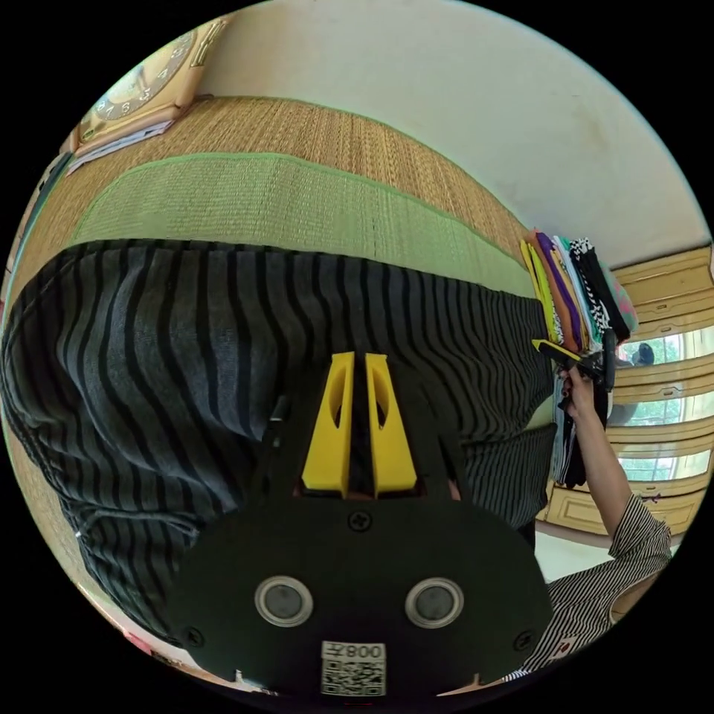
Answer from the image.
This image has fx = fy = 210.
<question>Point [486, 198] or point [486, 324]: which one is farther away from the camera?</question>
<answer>point [486, 198]</answer>
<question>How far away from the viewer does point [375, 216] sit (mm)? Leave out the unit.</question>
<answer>317</answer>
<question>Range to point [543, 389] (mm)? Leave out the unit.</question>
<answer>514</answer>
